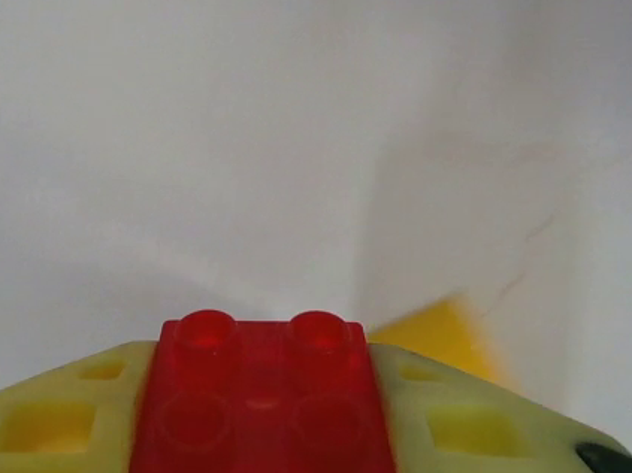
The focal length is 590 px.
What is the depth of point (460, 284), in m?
0.153
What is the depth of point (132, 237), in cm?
15.6
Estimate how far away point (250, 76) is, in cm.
14.3
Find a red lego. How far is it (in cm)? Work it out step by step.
Pixel: (260, 427)
Edge pixels: (139, 417), (383, 417)
Apparent size = 383 − 139 = 244 px
Real size ≈ 2.9 cm
Depth = focal length × real size ÷ apparent size = 590 × 2.9 ÷ 244 = 7.0 cm
